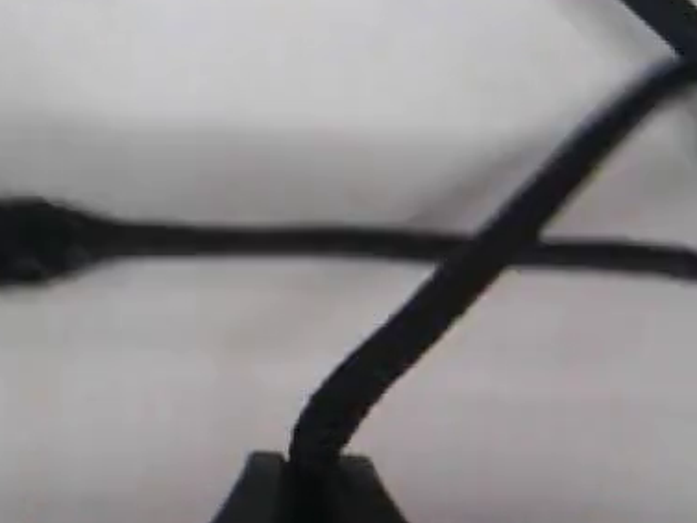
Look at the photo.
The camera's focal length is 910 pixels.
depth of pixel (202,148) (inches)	6.4
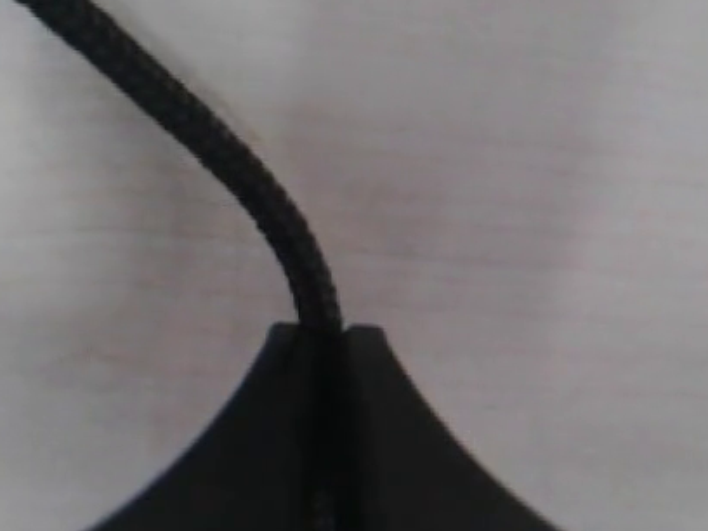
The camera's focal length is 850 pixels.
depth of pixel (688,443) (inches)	6.4
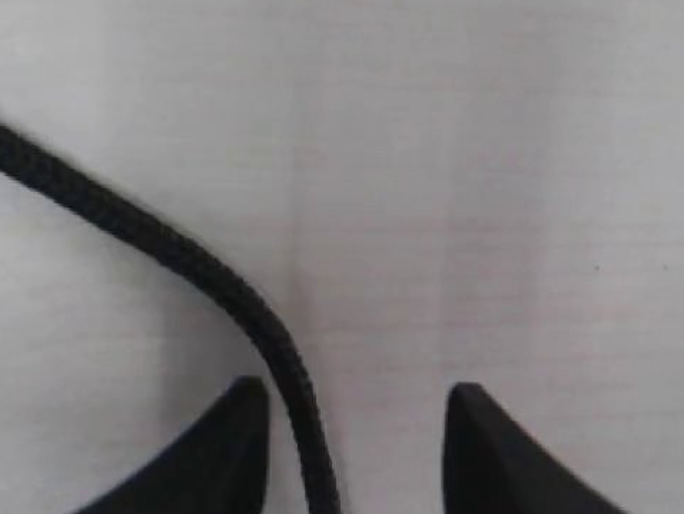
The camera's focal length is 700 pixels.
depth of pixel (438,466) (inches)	5.9
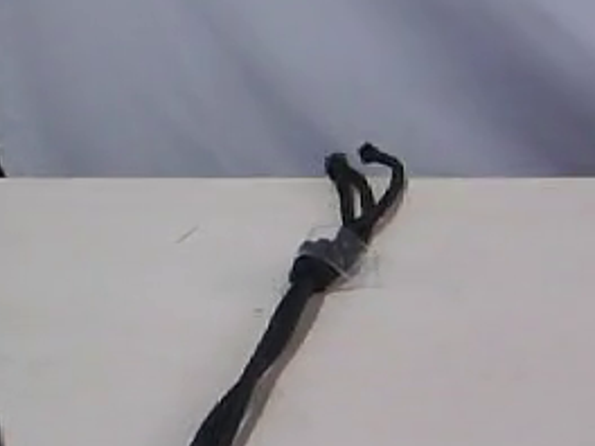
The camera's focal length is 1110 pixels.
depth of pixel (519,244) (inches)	24.0
